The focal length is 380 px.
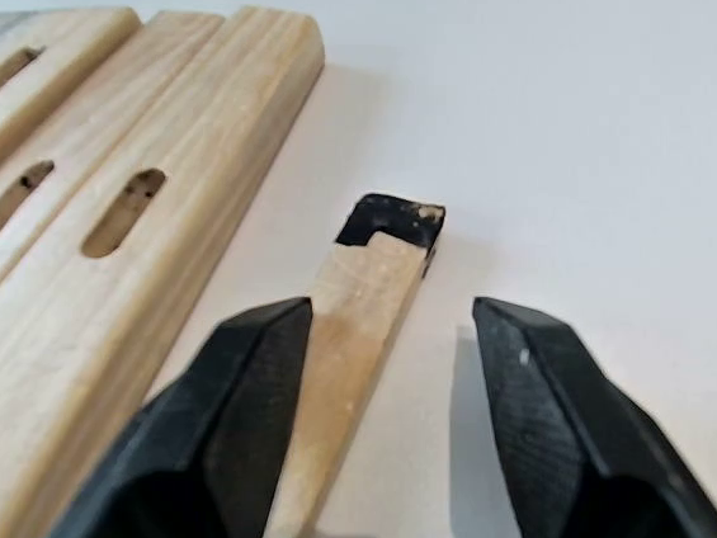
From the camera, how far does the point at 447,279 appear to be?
11.1 cm

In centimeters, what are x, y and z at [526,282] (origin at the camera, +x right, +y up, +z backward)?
(4.8, -0.4, -10.7)

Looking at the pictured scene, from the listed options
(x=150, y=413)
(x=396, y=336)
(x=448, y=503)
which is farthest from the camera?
(x=396, y=336)

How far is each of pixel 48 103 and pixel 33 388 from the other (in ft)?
0.341

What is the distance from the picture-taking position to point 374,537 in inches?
3.06

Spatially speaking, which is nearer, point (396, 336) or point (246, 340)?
point (246, 340)

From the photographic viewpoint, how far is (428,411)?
0.092m

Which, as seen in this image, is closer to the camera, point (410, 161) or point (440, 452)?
point (440, 452)

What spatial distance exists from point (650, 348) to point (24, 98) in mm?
205

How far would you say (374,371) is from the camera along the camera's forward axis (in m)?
0.091

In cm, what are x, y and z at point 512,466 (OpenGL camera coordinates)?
(2.9, -3.7, -6.9)

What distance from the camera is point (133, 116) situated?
13.6 cm

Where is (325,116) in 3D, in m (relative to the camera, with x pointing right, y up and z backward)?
(-0.013, 0.061, -0.160)

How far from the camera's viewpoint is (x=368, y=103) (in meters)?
0.161

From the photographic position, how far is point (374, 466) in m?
0.086

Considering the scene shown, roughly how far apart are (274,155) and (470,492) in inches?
4.98

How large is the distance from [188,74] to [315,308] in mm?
104

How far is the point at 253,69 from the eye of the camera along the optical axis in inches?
5.64

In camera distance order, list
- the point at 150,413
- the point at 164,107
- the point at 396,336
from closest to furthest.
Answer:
the point at 150,413, the point at 396,336, the point at 164,107

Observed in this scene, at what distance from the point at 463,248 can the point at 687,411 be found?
0.221 feet

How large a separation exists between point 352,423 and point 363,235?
0.174 ft

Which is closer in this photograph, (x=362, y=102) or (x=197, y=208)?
(x=197, y=208)

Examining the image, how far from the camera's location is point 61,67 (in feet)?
0.485
